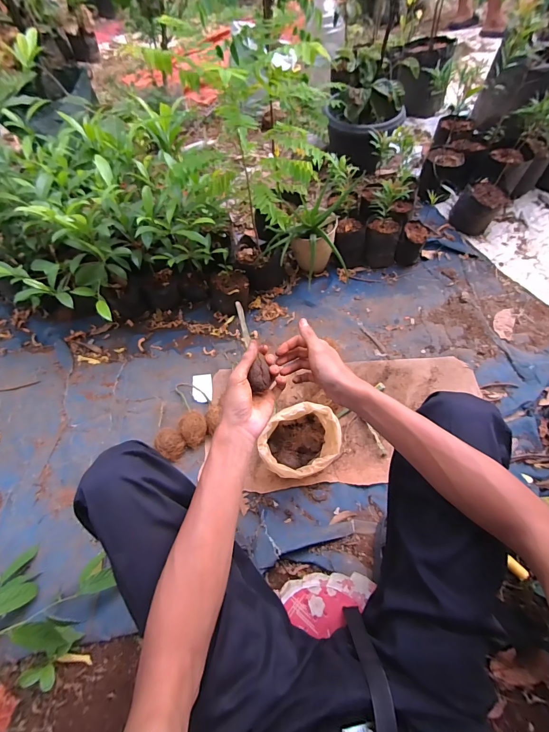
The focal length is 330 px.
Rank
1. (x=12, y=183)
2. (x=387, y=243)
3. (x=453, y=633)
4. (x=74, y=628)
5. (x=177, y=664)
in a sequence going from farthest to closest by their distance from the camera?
(x=387, y=243), (x=12, y=183), (x=74, y=628), (x=453, y=633), (x=177, y=664)

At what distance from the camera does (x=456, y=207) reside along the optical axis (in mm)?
1343

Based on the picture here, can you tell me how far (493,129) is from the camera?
144.4 cm

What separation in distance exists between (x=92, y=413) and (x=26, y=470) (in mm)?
210

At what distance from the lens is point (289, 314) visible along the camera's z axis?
1.186 m

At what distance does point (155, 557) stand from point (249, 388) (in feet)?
0.773

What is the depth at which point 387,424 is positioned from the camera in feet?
1.429

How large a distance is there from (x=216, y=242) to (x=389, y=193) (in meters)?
0.621

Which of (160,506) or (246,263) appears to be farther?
(246,263)

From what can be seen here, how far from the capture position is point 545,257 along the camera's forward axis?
4.240 ft

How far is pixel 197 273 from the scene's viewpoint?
1.207 metres

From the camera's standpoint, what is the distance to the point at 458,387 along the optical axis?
983 mm

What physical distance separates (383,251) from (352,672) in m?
1.174

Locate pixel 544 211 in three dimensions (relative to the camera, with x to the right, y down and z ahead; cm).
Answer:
(113.9, -65.6, 140.5)

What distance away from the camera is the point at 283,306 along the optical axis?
1204 mm

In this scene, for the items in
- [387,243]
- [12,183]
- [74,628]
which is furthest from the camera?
[387,243]

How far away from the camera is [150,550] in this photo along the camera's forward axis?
0.404 meters

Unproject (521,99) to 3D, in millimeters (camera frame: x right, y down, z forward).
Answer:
(1034, -1113, 1389)

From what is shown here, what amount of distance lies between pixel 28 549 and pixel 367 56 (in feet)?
6.177

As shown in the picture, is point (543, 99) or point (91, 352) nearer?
point (91, 352)

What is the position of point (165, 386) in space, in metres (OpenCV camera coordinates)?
(-0.344, 0.065, 1.045)

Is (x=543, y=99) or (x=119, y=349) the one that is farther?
(x=543, y=99)

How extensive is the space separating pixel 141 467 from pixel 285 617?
0.334 metres
